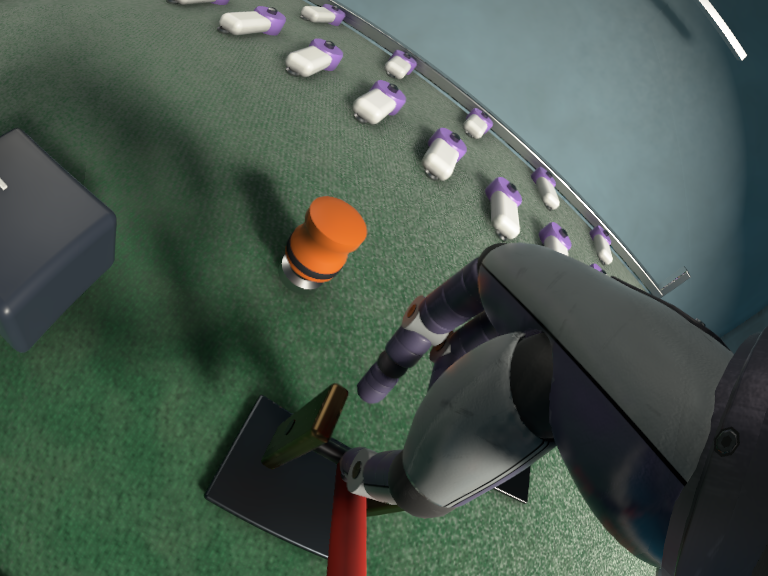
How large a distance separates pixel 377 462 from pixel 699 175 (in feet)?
7.880

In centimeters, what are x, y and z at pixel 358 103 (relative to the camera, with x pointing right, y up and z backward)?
(-4.3, 31.1, -60.6)

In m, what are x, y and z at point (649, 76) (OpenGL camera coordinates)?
(1.315, 1.048, -1.419)

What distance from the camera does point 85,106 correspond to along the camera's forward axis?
1.024ft

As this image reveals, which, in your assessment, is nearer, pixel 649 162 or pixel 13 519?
pixel 13 519

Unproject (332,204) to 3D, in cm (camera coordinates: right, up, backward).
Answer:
(-4.2, 6.8, -31.1)

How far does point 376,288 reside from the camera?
1.361 ft

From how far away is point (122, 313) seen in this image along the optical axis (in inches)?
9.64

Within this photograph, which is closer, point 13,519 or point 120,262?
point 13,519

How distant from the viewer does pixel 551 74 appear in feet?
5.246

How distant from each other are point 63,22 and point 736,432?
2.462 feet

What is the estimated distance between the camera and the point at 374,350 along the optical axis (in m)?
0.366

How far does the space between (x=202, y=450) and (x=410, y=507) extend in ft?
0.624

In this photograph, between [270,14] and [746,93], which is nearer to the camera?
[270,14]

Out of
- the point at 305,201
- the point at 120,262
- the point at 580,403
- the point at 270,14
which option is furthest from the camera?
the point at 270,14

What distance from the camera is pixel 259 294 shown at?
12.89 inches

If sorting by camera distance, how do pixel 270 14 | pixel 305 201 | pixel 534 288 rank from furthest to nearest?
pixel 270 14 > pixel 305 201 > pixel 534 288

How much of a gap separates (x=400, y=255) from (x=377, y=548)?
32.4 centimetres

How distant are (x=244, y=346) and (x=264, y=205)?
16.5 cm

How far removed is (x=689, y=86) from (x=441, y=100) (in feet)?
5.010

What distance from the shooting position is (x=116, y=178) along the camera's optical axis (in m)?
0.298

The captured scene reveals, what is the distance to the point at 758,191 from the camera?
1.492 m

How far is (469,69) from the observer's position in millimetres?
1710
